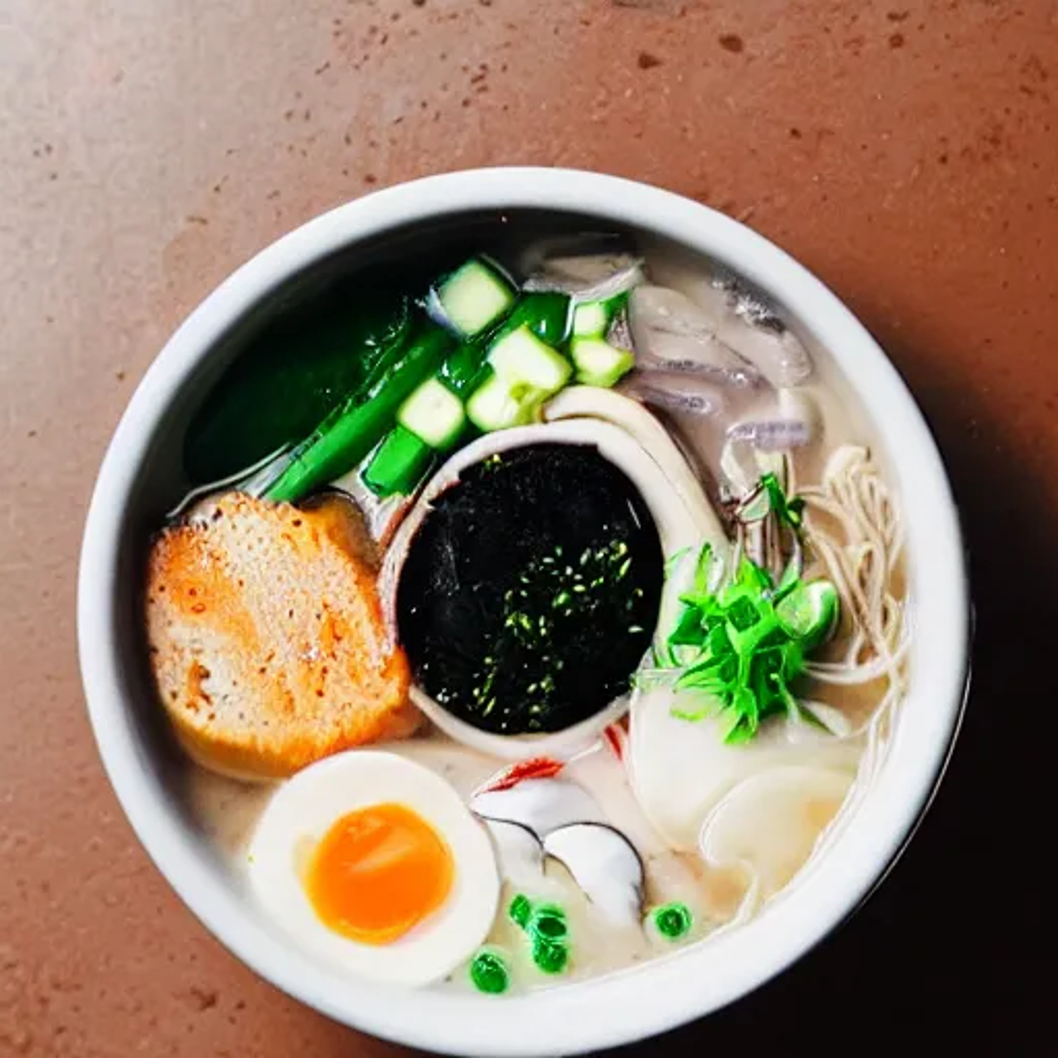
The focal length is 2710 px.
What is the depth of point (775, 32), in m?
0.562
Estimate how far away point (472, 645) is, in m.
0.515
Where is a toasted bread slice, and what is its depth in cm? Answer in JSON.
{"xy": [271, 637], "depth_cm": 51.9}
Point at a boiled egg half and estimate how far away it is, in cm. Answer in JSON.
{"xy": [377, 868], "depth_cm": 52.0}
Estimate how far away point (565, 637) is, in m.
0.514
